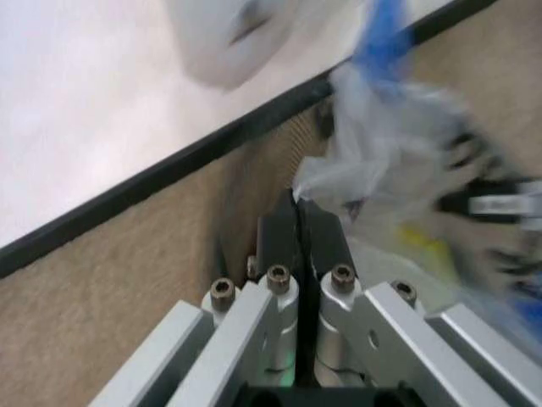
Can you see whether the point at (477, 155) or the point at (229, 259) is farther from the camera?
The point at (229, 259).
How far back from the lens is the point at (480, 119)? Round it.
0.51 meters.
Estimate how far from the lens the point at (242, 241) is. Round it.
0.46 meters.
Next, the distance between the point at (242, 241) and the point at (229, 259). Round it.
0.03 meters.
